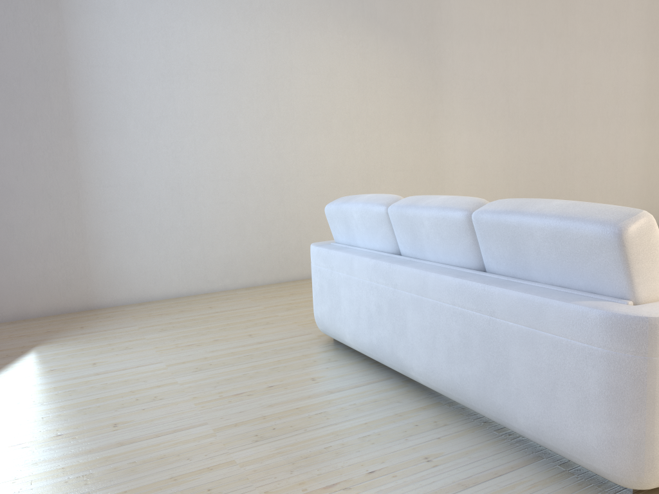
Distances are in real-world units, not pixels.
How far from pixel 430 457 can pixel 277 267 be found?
331 centimetres

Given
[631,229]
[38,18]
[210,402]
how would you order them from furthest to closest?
[38,18], [210,402], [631,229]

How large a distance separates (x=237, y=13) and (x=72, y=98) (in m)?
1.51

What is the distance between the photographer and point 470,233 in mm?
2195

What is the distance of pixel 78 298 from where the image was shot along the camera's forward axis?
173 inches

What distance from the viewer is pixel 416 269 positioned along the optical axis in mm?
2369

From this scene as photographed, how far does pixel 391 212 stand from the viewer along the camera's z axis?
262 centimetres

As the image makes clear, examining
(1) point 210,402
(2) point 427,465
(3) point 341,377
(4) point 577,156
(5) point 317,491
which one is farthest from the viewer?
(4) point 577,156

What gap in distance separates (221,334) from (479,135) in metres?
3.77

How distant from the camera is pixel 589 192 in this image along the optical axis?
22.7 ft

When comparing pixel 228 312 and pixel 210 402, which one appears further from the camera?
pixel 228 312

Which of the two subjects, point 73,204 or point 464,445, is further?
point 73,204

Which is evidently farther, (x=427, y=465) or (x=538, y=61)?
(x=538, y=61)

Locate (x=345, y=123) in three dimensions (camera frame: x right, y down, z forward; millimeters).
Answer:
(146, -1150, 5297)

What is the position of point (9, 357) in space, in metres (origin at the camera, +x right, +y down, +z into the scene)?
(-1.86, 0.64, 3.32)

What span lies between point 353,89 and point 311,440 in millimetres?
3866

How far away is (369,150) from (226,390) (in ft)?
10.9

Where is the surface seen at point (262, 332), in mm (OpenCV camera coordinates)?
(-419, 536, 3588)

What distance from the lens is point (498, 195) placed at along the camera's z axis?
6.25 meters

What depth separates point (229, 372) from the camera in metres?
2.90

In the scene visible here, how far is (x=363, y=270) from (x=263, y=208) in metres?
2.42

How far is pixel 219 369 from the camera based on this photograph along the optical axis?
9.65ft

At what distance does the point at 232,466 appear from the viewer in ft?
6.43
